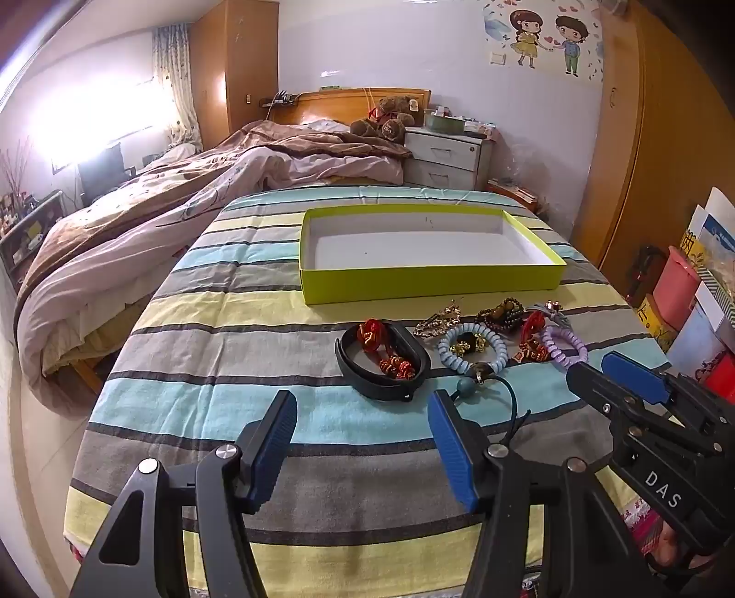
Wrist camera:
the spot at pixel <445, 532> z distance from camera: 10.9 cm.
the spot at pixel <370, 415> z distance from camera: 16.3 cm.
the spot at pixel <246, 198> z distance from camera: 46.1 cm.
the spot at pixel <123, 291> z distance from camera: 47.4 cm.
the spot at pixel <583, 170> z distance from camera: 108.9 cm.
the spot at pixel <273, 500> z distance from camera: 12.0 cm.
